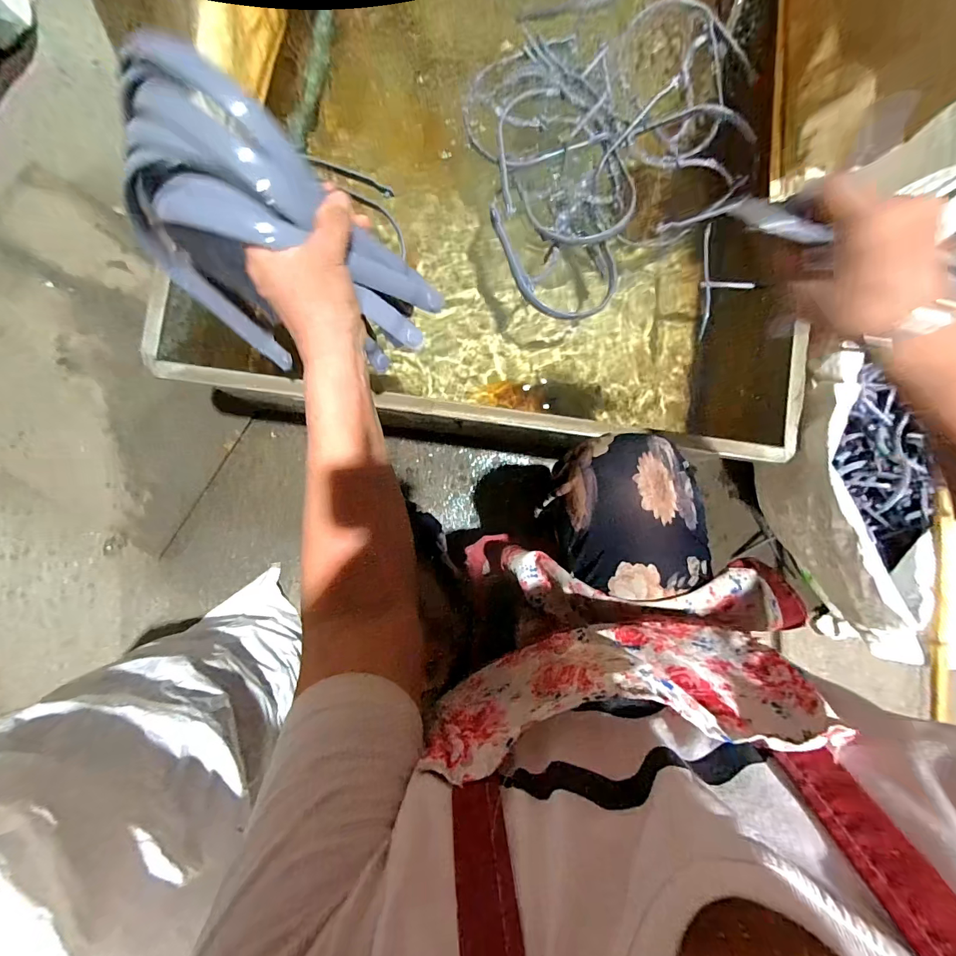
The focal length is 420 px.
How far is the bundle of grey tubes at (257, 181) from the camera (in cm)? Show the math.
Edges: (129, 39), (419, 348)
Real size ≈ 35.0 cm
Size in the image = √((419 − 129)² + (348 − 39)²) = 424 px
Distance = focal length × real size ÷ size in the image = 420 × 35.0 ÷ 424 = 34.7 cm
